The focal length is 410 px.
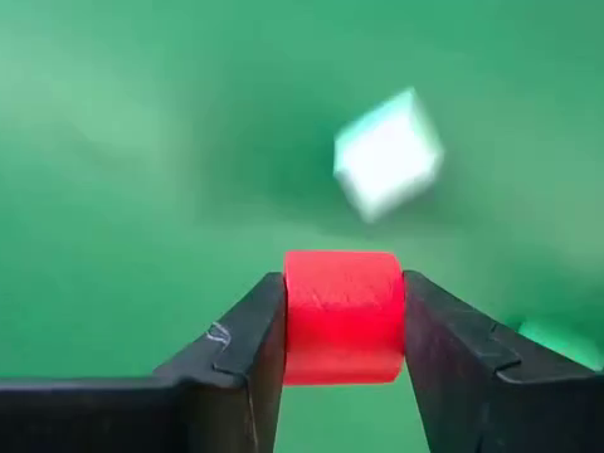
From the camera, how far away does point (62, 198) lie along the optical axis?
0.571 feet

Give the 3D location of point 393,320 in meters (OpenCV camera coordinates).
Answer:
(0.021, 0.022, 0.095)

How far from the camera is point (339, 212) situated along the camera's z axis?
0.580ft

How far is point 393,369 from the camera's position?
0.098 metres

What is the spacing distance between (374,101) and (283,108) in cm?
3.6

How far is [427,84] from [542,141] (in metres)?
0.055

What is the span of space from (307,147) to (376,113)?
3.0 centimetres

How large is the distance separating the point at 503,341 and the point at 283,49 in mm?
126

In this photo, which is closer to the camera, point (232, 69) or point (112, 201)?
point (232, 69)

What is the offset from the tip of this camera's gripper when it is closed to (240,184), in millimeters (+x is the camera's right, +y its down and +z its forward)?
(-39, -36, 63)

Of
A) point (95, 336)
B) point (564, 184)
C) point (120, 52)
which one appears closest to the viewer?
point (120, 52)

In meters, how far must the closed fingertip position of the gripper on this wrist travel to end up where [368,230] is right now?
0.075

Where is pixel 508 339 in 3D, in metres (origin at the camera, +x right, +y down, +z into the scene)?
(0.035, 0.019, 0.069)

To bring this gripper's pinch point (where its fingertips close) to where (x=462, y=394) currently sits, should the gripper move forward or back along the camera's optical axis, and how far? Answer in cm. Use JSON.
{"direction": "back", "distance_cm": 3.9}

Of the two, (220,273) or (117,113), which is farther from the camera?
(220,273)

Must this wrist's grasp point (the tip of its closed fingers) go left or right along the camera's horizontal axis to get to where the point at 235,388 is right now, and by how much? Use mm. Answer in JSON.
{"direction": "left", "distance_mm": 22}

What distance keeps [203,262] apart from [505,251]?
0.138 meters

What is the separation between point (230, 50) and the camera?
0.152 metres

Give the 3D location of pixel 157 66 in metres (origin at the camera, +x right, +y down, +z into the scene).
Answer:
(-0.054, -0.060, 0.154)

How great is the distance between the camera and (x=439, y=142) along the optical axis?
6.50 inches

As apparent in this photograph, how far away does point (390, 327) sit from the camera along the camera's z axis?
0.095 metres

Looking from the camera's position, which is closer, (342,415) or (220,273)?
(220,273)

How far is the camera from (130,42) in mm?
151

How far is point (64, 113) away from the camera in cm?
16.1

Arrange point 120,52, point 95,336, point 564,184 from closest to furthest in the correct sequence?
point 120,52 < point 564,184 < point 95,336

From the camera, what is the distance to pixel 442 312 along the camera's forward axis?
80 millimetres

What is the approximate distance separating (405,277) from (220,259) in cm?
10.5
